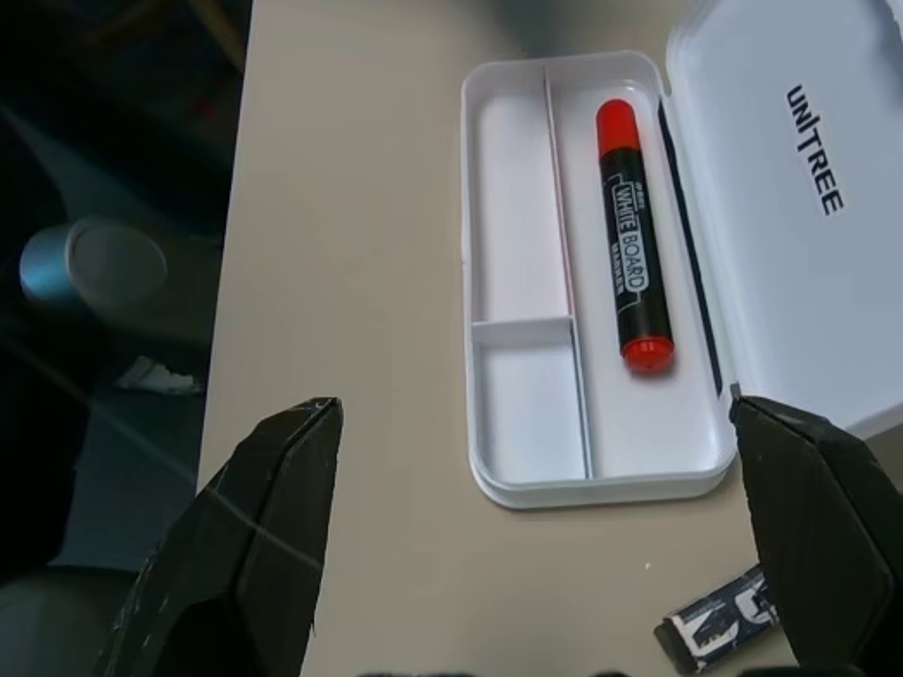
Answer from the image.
### How wide does the hand have to open to take the red marker @ (634, 253)? Use metres. Answer in a sentence.
I'd put it at 0.015m.

### Camera-to-red marker @ (634, 253) range? Use metres. Tell me briefly.
Maybe 0.240m.

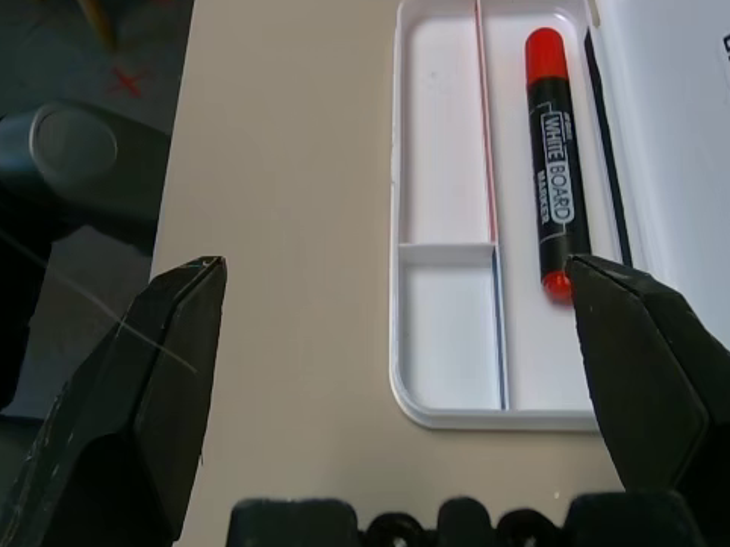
### How wide does the hand have to open to take the red-capped marker @ (559, 190)? Use metres. Answer in a sentence.
I'd put it at 0.016m.

### Camera-to-red-capped marker @ (559, 190) range? Use metres. Tell me briefly.
Maybe 0.217m.

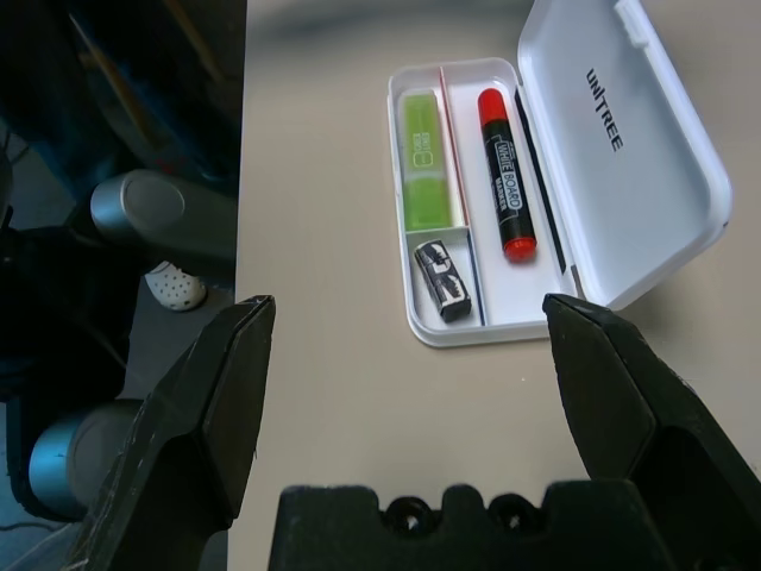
### Camera-to-red-capped marker @ (514, 217) range? Use metres. Tell me briefly.
Maybe 0.245m.

